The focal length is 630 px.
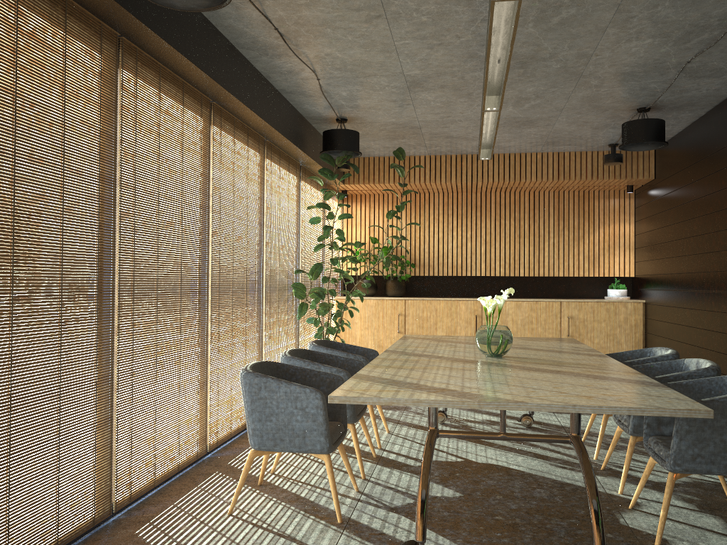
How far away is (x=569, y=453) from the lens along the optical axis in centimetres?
561

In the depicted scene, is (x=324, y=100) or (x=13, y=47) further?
(x=324, y=100)

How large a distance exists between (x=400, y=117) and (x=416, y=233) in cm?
359

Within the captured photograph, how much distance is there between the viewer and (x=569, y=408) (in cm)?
300

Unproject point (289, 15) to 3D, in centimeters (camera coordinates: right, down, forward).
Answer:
(-55, -192, 470)

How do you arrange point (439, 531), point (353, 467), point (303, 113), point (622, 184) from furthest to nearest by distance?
point (622, 184), point (303, 113), point (353, 467), point (439, 531)

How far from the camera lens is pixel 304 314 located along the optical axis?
313 inches

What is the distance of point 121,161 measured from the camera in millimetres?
4025

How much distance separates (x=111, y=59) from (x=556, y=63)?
3785mm

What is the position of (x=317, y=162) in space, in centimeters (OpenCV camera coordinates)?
(-60, -145, 825)

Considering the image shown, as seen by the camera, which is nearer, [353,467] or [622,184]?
[353,467]

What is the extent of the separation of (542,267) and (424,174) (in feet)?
8.63

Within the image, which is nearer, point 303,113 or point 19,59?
point 19,59

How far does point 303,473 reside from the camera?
16.2 ft

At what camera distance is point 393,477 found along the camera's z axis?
4.88 m

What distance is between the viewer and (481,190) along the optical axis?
35.4ft

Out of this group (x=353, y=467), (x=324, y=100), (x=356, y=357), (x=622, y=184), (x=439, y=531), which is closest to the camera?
(x=439, y=531)

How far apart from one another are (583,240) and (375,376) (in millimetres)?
7578

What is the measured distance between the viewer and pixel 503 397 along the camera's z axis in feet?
10.4

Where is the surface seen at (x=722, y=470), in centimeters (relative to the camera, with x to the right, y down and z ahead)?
(205, 113, 359)

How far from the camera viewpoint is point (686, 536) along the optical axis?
12.3ft

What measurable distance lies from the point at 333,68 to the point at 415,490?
3.76 metres

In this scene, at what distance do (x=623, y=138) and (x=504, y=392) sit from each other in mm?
4840
